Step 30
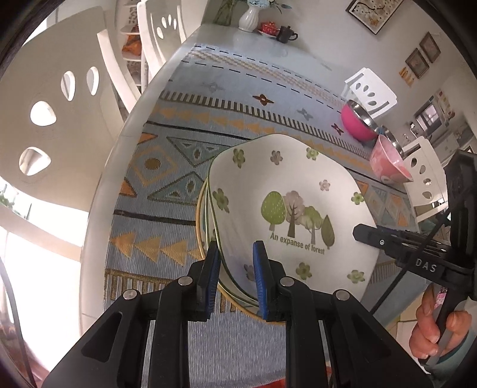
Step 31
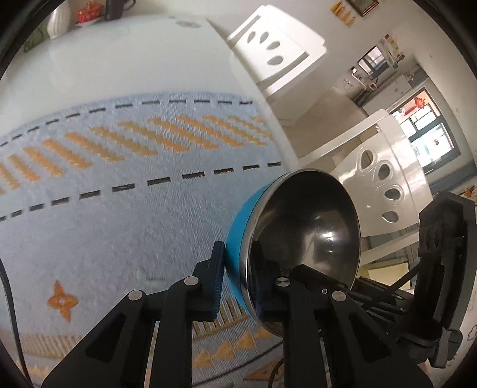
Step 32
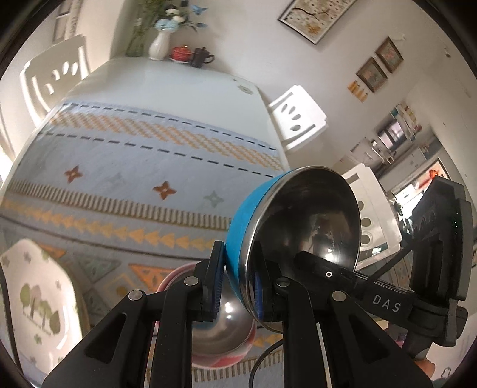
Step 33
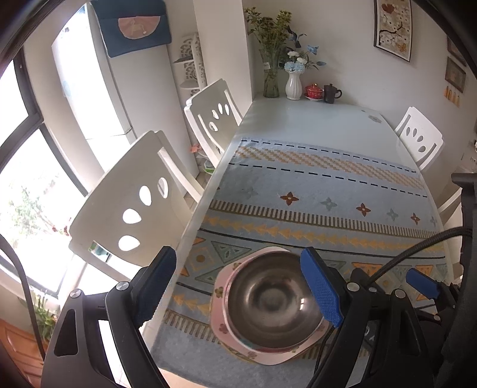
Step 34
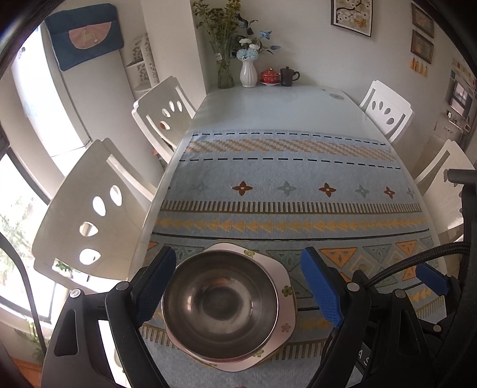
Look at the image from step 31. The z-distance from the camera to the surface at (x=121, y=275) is 5.4 inches.
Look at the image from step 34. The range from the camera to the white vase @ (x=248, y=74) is 30.9 inches.
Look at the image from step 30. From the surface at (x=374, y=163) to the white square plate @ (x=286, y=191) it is 12.6 inches.
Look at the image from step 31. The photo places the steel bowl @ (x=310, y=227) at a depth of 6.1 inches.
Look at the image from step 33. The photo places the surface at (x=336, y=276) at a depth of 3.3 inches.
